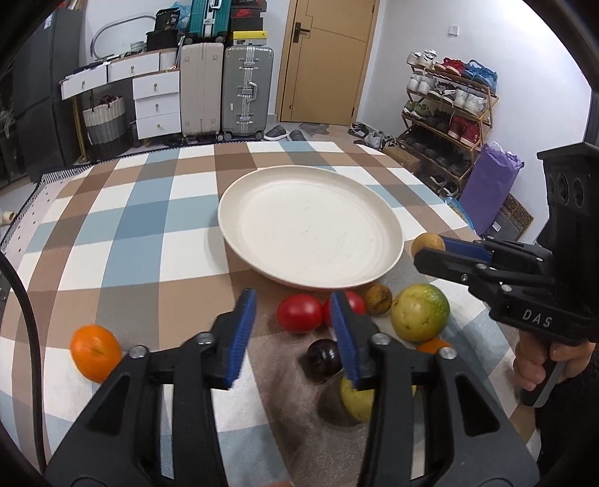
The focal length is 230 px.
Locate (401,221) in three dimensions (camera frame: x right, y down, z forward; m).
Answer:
(0.150, -0.018, 0.295)

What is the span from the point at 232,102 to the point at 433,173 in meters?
1.528

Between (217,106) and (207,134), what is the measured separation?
0.765ft

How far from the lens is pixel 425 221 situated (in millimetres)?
305

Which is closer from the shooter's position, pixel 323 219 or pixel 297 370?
pixel 297 370

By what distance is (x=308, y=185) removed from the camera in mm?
309

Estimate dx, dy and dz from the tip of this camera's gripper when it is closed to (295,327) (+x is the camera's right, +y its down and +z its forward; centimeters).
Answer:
(0.2, 3.0, 2.0)

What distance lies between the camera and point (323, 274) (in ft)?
0.675

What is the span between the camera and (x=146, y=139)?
4.544 feet

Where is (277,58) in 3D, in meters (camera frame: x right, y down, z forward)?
(-0.136, -1.608, 1.653)

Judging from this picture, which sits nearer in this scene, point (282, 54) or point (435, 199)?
point (435, 199)

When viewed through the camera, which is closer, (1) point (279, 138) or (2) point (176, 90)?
(2) point (176, 90)

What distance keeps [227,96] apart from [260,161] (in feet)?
4.494

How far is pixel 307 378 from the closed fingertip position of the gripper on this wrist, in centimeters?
6.7

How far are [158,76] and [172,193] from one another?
147.8 centimetres

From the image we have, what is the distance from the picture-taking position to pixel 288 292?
0.191m

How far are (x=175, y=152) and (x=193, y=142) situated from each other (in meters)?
1.335

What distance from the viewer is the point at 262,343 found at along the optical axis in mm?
154

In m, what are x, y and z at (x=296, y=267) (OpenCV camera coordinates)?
(0.003, 0.030, 0.208)

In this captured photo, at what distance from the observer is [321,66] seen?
5.970ft

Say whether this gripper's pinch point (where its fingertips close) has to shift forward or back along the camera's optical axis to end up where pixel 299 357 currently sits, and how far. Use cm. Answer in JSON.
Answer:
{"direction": "forward", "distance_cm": 1.9}

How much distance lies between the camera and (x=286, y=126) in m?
2.028

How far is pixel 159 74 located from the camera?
3.493 feet

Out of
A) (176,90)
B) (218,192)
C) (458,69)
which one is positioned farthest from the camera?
(176,90)

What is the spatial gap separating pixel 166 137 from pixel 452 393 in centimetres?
188.7

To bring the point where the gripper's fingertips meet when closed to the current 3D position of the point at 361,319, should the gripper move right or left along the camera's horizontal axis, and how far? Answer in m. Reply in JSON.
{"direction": "right", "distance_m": 0.030}

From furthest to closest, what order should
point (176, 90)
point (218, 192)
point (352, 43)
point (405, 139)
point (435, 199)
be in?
point (352, 43) > point (405, 139) > point (176, 90) > point (435, 199) > point (218, 192)
